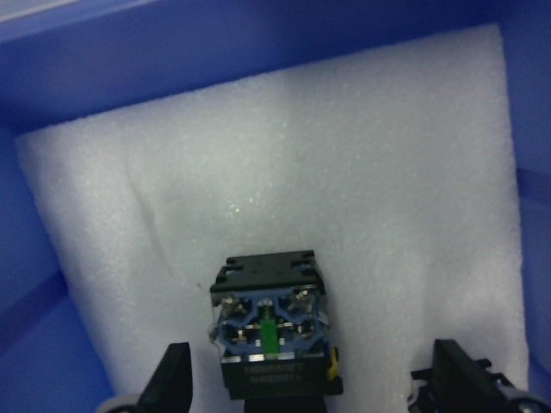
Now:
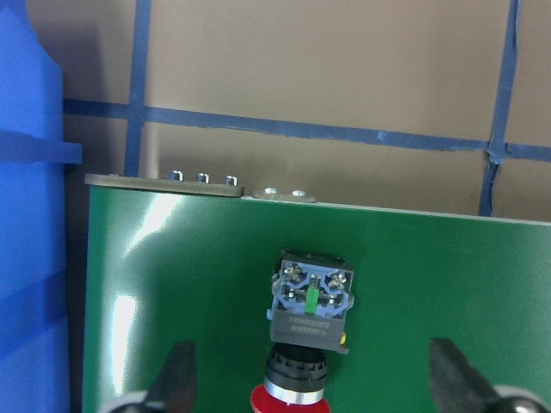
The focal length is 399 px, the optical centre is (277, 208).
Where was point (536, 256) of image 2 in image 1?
out of view
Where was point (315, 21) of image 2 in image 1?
out of view
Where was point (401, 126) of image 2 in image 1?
out of view
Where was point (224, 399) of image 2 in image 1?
out of view
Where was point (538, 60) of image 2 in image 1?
out of view
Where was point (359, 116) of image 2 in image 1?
out of view
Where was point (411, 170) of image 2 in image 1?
out of view
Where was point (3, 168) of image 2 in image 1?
out of view
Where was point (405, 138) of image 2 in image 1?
out of view
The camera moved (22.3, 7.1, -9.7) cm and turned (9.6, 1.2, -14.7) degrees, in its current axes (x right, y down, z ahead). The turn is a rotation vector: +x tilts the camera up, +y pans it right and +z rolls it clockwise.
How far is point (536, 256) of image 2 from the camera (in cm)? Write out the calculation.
Match in image 1: out of view, so can't triangulate
Depth ≈ 20.7 cm
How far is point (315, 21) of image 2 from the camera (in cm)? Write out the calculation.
Match in image 1: out of view, so can't triangulate
Depth ≈ 26.5 cm
